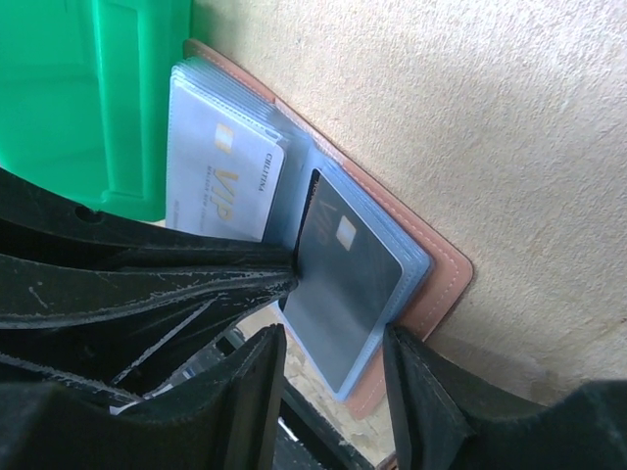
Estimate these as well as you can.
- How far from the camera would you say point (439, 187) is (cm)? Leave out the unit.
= 12.7
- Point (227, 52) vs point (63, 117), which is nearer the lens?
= point (227, 52)
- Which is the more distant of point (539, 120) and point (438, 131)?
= point (438, 131)
